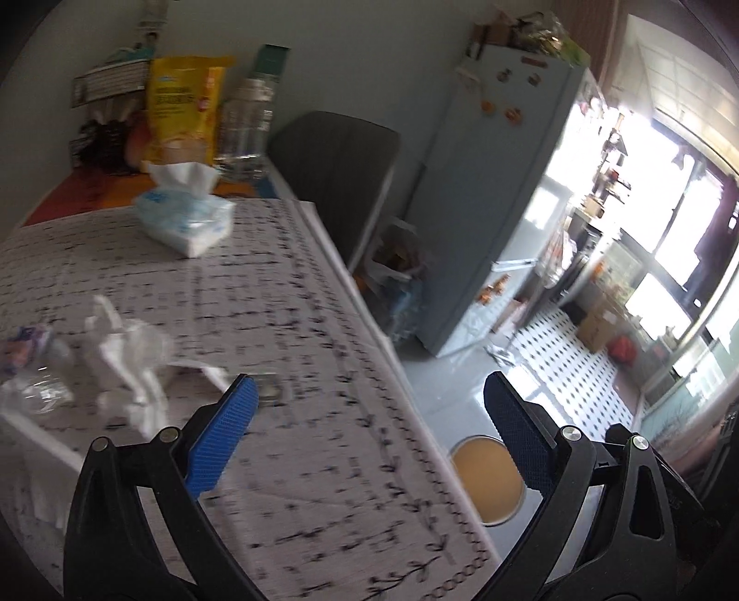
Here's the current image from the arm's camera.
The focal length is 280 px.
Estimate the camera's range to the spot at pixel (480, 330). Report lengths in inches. Its depth is about 56.4 inches.
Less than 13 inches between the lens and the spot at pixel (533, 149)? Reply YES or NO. NO.
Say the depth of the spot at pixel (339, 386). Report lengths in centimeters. It's 25.8 centimeters away.
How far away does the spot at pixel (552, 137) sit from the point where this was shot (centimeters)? Maybe 70.3 centimeters.
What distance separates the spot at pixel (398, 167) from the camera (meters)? I'd estimate 1.160 meters.
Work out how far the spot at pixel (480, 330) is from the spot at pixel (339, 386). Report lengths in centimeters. Looks like 133.4 centimeters.
